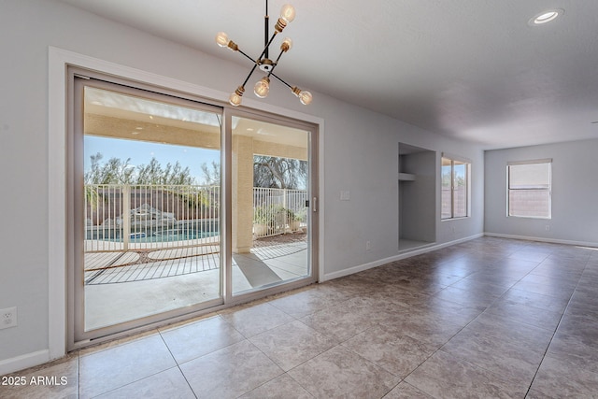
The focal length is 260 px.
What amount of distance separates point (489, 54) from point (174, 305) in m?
3.98

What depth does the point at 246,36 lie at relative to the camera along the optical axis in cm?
226

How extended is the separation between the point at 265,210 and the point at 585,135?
7.10m

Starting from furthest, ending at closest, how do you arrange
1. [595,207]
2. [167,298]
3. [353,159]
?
[595,207], [353,159], [167,298]

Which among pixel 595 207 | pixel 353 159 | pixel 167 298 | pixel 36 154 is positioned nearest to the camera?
pixel 36 154

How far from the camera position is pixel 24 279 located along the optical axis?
5.77 ft

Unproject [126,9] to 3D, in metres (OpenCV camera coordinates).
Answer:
(-1.29, -1.42, 1.93)

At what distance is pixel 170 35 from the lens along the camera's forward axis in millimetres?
2244

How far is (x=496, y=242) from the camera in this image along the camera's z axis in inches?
254

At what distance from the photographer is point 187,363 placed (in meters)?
1.80

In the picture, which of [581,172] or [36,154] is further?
[581,172]

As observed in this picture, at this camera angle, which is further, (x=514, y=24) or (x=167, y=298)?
(x=167, y=298)

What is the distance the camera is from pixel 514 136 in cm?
577

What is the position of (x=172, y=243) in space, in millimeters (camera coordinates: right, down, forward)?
(-1539, 534, 3127)

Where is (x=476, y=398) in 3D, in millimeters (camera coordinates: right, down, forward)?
(1024, 1144, 1479)

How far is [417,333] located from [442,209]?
4455mm

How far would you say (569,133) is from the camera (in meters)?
5.38

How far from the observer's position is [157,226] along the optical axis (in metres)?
2.88

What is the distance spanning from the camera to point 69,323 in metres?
1.94

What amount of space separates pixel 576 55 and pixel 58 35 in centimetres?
446

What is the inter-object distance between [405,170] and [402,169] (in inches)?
3.9

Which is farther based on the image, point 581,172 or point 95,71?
point 581,172

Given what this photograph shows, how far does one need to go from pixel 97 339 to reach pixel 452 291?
3.67 meters
